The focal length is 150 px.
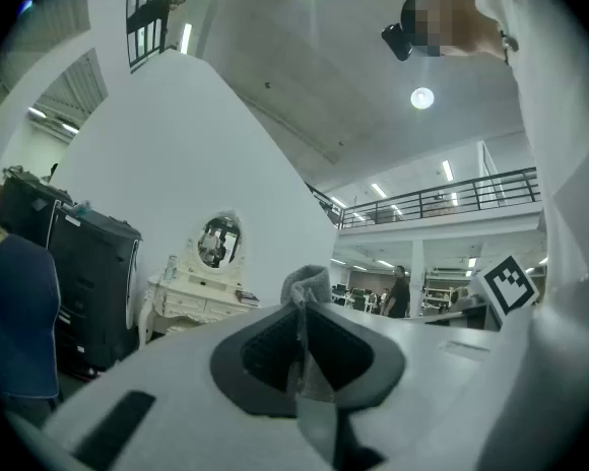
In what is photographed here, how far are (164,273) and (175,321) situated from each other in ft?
1.45

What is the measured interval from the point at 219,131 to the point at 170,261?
164.7 centimetres

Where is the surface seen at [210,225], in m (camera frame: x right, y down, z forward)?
(-0.942, -0.105, 1.603)

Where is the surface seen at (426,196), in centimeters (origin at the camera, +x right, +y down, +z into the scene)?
(334.3, -97.4, 312.6)

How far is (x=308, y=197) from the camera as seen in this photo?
2.41 metres

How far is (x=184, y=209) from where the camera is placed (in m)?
1.41

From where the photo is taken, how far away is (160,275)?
1.03 meters

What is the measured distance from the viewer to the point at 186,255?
1.40 meters

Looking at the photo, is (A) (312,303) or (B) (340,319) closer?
(B) (340,319)

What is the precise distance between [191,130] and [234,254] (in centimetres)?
161.0

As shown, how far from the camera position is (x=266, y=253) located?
192.6 centimetres

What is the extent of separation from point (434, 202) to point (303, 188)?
3.16 meters

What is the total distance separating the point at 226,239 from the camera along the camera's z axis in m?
1.71

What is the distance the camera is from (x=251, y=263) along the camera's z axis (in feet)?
5.91

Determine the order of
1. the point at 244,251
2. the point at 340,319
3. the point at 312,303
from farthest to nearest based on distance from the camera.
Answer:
the point at 244,251
the point at 312,303
the point at 340,319

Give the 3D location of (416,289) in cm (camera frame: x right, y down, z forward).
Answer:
(259.4, 117.7, 267.1)

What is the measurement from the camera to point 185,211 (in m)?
1.41

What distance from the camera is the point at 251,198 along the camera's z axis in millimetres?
1846

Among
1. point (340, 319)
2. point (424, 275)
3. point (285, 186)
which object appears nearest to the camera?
point (340, 319)

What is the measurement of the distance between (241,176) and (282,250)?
1.11 meters

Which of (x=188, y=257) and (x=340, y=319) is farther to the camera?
(x=188, y=257)

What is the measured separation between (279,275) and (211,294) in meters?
0.94

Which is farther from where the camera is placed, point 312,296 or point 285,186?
point 285,186
